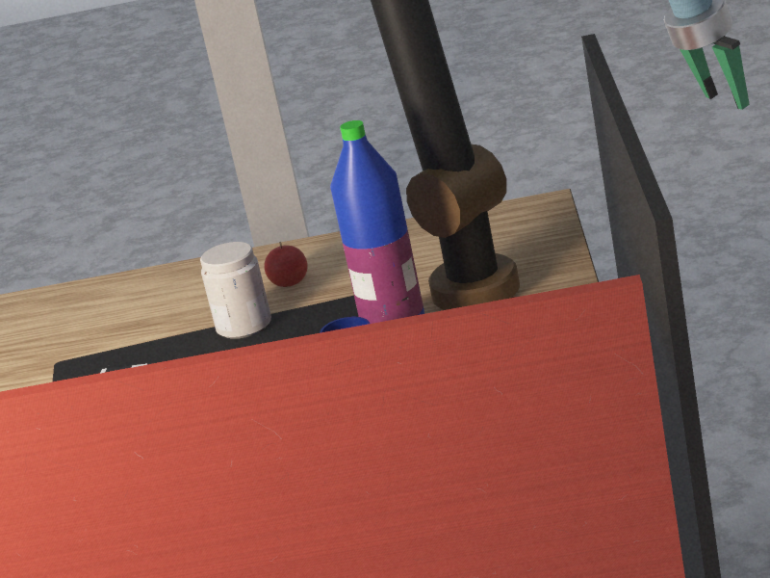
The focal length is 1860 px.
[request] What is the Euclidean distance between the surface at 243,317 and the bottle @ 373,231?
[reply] I get 0.28 m.
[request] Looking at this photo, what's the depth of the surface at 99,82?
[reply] I'd estimate 6.14 m.
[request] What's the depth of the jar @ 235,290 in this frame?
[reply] 2.57 m, roughly.
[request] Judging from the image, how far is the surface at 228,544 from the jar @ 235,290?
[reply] ~0.57 m
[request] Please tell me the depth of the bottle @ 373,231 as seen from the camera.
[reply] Roughly 2.41 m.
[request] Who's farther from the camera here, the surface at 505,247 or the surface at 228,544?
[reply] I think the surface at 505,247.
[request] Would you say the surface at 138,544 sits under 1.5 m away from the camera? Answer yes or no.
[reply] no
